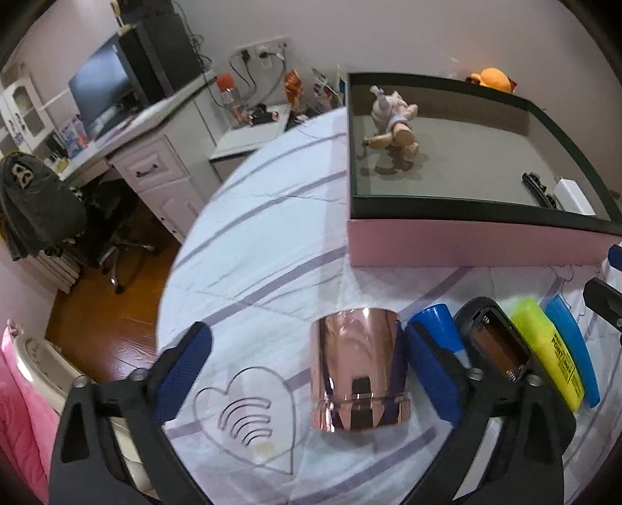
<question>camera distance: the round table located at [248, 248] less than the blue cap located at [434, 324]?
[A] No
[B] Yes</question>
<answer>A</answer>
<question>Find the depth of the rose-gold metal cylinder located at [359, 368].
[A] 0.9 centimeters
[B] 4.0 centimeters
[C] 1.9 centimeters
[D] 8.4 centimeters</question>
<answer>D</answer>
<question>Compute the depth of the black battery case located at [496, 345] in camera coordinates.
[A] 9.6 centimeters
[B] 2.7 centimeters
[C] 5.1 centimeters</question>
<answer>A</answer>
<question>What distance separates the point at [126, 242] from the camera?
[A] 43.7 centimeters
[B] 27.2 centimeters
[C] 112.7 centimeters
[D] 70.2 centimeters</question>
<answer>C</answer>
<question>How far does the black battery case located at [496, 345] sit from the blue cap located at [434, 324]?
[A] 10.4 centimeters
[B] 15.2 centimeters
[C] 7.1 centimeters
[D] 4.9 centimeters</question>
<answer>D</answer>
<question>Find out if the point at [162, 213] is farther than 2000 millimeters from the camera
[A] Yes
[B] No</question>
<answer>B</answer>
